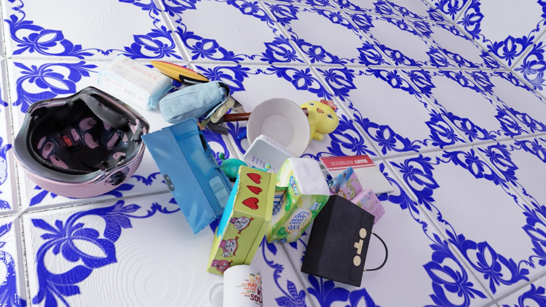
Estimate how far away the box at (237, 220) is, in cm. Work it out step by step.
Endpoints: (261, 170), (221, 275)
Physical size ≈ 22.1 cm
Apparent size = sqrt((261 - 221)^2 + (275 - 170)^2) = 112 px
Focal length ≈ 390 px
Distance from the camera = focal length * physical size / apparent size = 390 * 22.1 / 112 = 77.0 cm
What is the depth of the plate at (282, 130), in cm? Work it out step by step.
Endpoints: (246, 127), (310, 127)
Physical size ≈ 17.8 cm
Apparent size = 310 - 246 = 64 px
Distance from the camera = focal length * physical size / apparent size = 390 * 17.8 / 64 = 108.5 cm
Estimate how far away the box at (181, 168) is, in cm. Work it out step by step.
Endpoints: (166, 126), (216, 219)
Physical size ≈ 23.0 cm
Apparent size = sqrt((216 - 166)^2 + (219 - 126)^2) = 106 px
Distance from the camera = focal length * physical size / apparent size = 390 * 23.0 / 106 = 84.6 cm
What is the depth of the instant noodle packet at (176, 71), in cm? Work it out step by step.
Endpoints: (150, 61), (207, 82)
Physical size ≈ 17.1 cm
Apparent size = sqrt((207 - 150)^2 + (82 - 61)^2) = 61 px
Distance from the camera = focal length * physical size / apparent size = 390 * 17.1 / 61 = 109.3 cm
